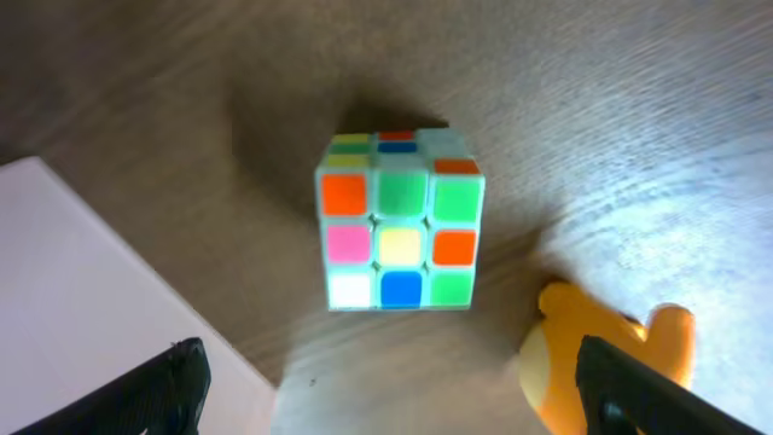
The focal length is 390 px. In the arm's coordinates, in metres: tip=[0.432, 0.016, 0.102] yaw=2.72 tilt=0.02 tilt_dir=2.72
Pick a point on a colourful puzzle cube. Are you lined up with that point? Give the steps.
Colourful puzzle cube: pixel (401, 180)
Spot straight below the gripper: (381, 255)
Error right in the picture: about 0.007 m
Error up in the picture: about 0.028 m
Picture right, in the arm's axes = (cos(yaw), sin(yaw)) = (cos(2.72), sin(2.72)) = (-0.912, 0.409)
Picture up, in the arm's axes = (-sin(yaw), cos(yaw)) = (-0.409, -0.912)
Move = error right * picture right + error up * picture up = 0.007 * (-0.912, 0.409) + 0.028 * (-0.409, -0.912) = (-0.018, -0.023) m
Target = tip + move = (0.432, 0.016) + (-0.018, -0.023) = (0.414, -0.007) m
Distance to move = sqrt((-0.018)^2 + (-0.023)^2) = 0.029 m
Lined up (within 0.02 m)? 0.029 >= 0.02, so no
